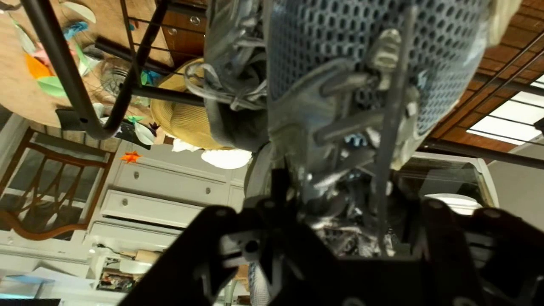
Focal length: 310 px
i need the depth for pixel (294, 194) Approximately 143 mm.
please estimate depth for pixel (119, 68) Depth: 727 mm.
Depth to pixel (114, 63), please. Depth: 725 mm.
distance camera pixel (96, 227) 1690 mm.
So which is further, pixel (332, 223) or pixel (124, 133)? Pixel (124, 133).
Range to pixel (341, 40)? Pixel (341, 40) sits about 118 mm away.
